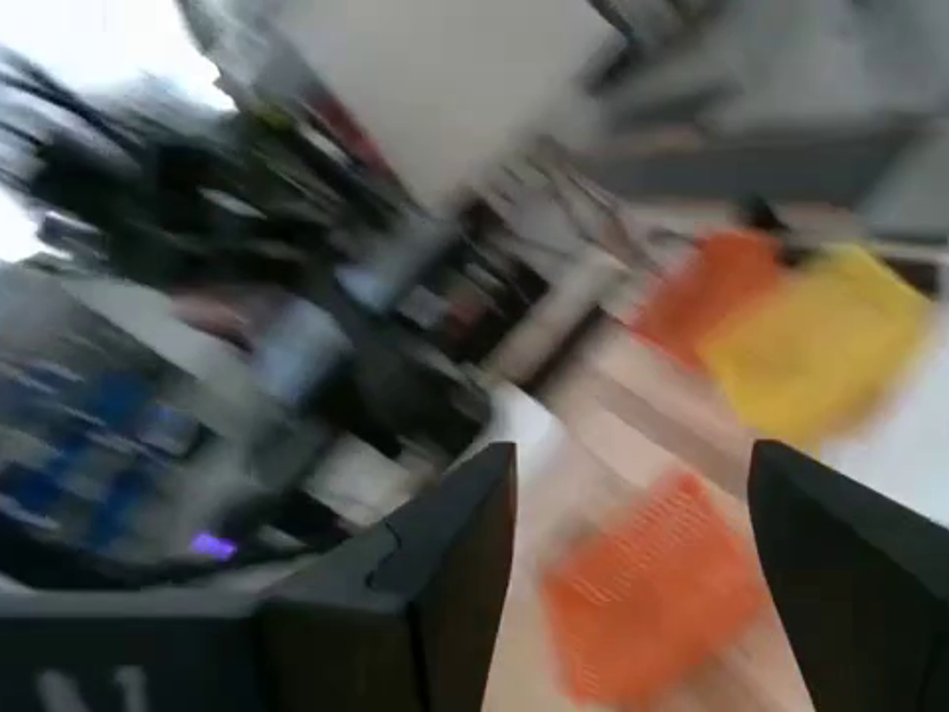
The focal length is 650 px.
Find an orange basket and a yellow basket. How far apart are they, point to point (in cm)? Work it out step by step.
Orange basket: pixel (653, 594), depth ~ 50.1 cm
Yellow basket: pixel (807, 355), depth ~ 53.1 cm
Difference in the image plane ~ 22.7 cm
Depth difference = 53.1 - 50.1 = 3.0 cm
Distance = sqrt(difference in the image plane**2 + depth difference**2) = sqrt(22.7**2 + 3.0**2) = 22.9 cm
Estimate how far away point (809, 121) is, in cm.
218.5
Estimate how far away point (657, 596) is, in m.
0.497
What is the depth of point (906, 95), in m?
1.875
